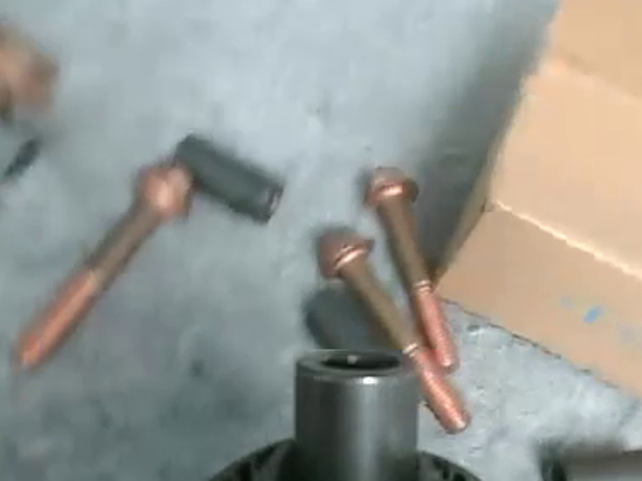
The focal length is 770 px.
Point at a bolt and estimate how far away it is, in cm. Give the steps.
Pixel: (343, 252)
Opposite edges: (328, 233), (467, 410)
Size in pixels = sqrt((467 - 328)^2 + (410 - 233)^2) = 225 px
True size: about 7.3 cm
Depth = focal length * true size / size in pixels = 770 * 7.3 / 225 = 25.0 cm
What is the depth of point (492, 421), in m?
0.244
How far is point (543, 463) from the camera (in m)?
0.241
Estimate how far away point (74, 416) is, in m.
0.212
